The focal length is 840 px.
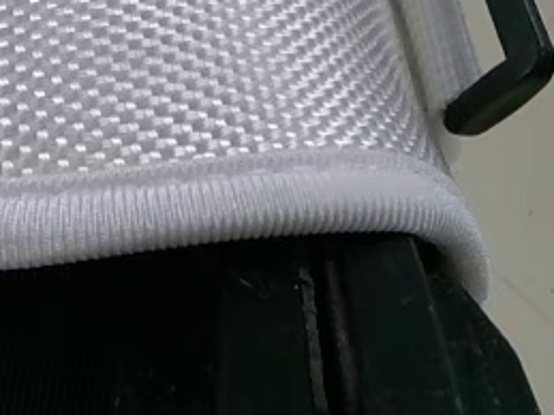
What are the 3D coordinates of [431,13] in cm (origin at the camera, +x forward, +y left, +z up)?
(8.7, -1.6, 2.0)

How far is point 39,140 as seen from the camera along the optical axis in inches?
2.70

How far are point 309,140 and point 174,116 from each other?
12 millimetres

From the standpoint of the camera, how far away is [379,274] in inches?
2.69

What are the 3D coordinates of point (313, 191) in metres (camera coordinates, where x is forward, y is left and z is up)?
(0.068, -0.003, 0.001)

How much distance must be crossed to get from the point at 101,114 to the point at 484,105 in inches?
1.41

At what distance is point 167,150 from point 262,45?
1.6cm

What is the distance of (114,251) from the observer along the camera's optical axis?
0.220 feet

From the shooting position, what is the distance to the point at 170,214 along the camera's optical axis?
0.066 m

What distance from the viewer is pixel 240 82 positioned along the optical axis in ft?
0.245

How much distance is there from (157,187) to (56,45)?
17 mm

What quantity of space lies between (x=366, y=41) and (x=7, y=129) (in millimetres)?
36

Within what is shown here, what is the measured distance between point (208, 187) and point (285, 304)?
11 millimetres

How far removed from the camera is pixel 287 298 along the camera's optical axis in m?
0.066

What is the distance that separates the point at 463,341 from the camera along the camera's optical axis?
0.225 ft

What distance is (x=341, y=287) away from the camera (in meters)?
0.067

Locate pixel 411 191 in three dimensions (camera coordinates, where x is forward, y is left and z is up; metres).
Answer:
(0.071, -0.011, 0.001)

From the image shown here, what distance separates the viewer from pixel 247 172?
0.223 feet
